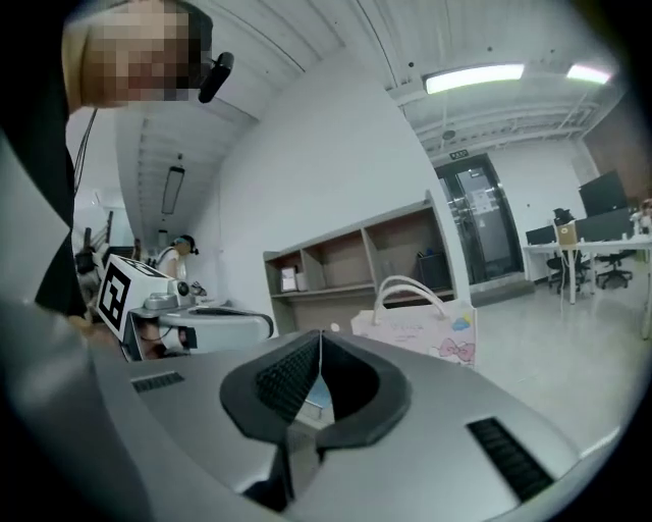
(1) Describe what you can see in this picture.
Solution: My gripper is in the foreground of a bright indoor workspace, with a pale pink bag, a wooden shelf unit, a dark-framed door, desks and office chairs beyond it, and a person in dark clothing close by on the left.
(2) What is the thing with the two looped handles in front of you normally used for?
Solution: It is a bag, normally used for carrying things.
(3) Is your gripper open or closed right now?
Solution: My gripper is partly open, with a gap between its two dark jaws.
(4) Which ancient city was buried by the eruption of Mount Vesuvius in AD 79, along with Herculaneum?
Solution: Pompeii
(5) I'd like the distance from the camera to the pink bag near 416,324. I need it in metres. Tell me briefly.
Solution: 0.360 m, roughly.
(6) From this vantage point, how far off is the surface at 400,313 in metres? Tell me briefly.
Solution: About 0.394 m.
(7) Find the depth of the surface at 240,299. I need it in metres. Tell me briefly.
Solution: Around 1.339 m.
